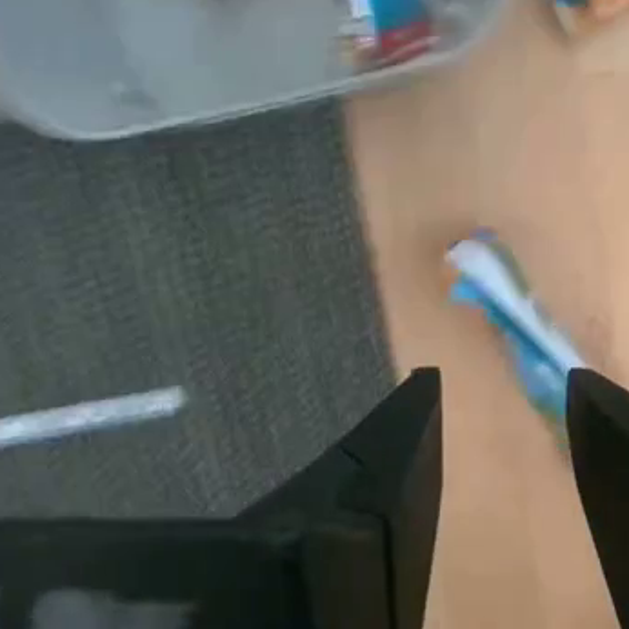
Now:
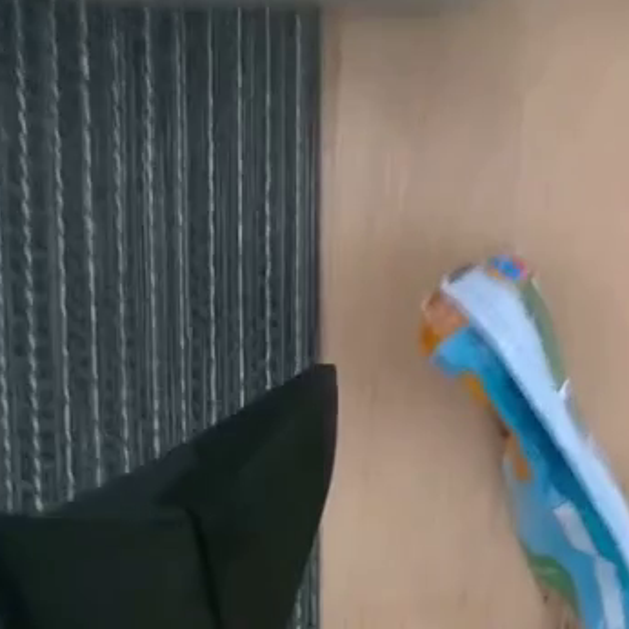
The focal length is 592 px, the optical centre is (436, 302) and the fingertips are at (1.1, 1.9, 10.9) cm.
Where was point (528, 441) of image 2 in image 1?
[511, 334]
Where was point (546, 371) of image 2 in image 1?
[516, 289]
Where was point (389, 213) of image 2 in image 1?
[407, 215]
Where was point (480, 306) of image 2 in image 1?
[469, 262]
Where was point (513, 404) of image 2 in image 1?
[497, 315]
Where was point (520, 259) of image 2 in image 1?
[490, 227]
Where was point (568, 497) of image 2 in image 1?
[543, 361]
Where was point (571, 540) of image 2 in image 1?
[551, 387]
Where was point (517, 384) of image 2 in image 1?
[496, 304]
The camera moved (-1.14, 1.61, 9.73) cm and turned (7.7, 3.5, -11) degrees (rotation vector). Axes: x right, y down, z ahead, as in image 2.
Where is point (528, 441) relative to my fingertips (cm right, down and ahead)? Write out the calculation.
Same point in image 1: (511, 334)
Lens distortion: small
With the camera's turn undone = (511, 334) rotated by (-7.7, -3.5, 11) degrees = (460, 425)
Shift in x = 460 - 528 = -68 px
Pixels from centre = 460 - 436 = 24 px
Depth = (focal length × move right - pixels from centre × move ahead) / shift = (592 × (-1.14) - 24 × 9.73) / (-68) = (-674.88 - 233.52) / (-68) = -908.4 / (-68) = 13.4 cm
Right of the camera = (x - centre x) × depth / focal length = (528 - 436) × 13.4 / 592 = 2.1 cm
Down from the camera = (y - centre y) × depth / focal length = (441 - 302) × 13.4 / 592 = 3.1 cm
Offset = (right, down, depth) - fingertips = (2.1, 3.1, 13.4) - (1.1, 1.9, 10.9) = (1.0, 1.2, 2.5) cm
Between the fingers? no
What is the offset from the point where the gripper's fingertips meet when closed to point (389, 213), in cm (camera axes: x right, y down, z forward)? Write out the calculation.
Same point in image 1: (407, 215)
Lens distortion: small
With the camera's turn undone = (407, 215) rotated by (-7.7, -3.5, 11) degrees = (381, 287)
Shift in y = 287 - 213 = 74 px
Pixels from centre = 287 - 302 = -15 px
Depth = (focal length × move down - pixels from centre × move ahead) / shift = (592 × 1.61 - (-15) × 9.73) / 74 = (953.12 - (-145.95)) / 74 = 1099.07 / 74 = 14.9 cm
Right of the camera = (x - centre x) × depth / focal length = (389 - 436) × 14.9 / 592 = -1.2 cm
Down from the camera = (y - centre y) × depth / focal length = (213 - 302) × 14.9 / 592 = -2.2 cm
Offset = (right, down, depth) - fingertips = (-1.2, -2.2, 14.9) - (1.1, 1.9, 10.9) = (-2.3, -4.1, 4.0) cm
Between the fingers? no
